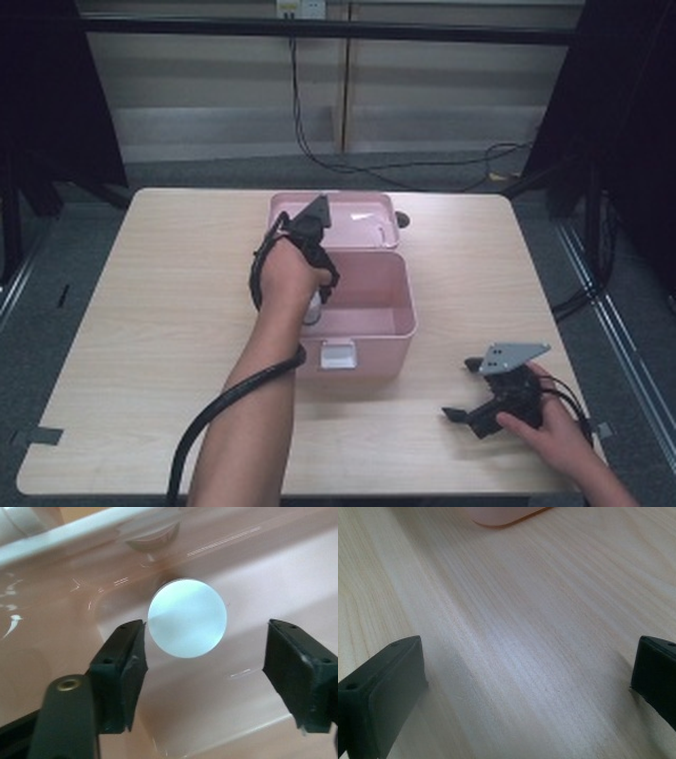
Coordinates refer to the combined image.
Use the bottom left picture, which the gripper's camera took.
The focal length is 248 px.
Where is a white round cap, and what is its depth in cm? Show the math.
Position in the image: (188, 619)
Edge pixels: (147, 618), (227, 618)
Span in the image = 227 − 147 = 80 px
Physical span ≈ 4.0 cm
Distance from the camera = focal length × physical span ÷ span in the image = 248 × 4.0 ÷ 80 = 12.4 cm
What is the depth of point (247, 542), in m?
0.173
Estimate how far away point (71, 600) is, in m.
0.167
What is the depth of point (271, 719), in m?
0.198
